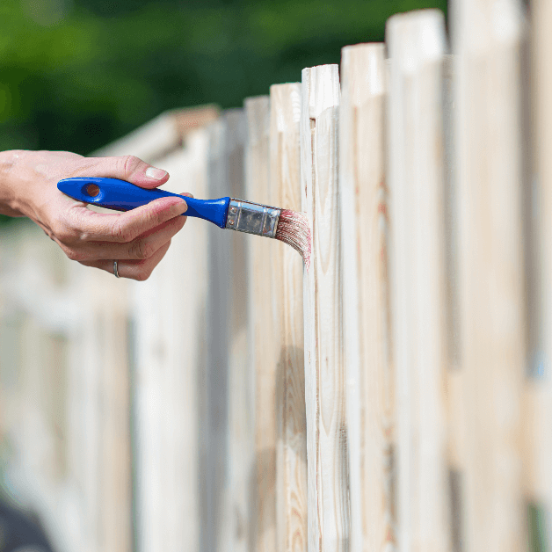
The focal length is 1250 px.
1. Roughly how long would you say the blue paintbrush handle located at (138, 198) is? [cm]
12.6 centimeters.
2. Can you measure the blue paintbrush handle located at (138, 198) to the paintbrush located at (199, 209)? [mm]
47 millimeters.
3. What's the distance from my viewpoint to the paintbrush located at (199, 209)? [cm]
94.0 centimeters.
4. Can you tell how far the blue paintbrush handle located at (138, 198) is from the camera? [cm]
92.4 centimeters.
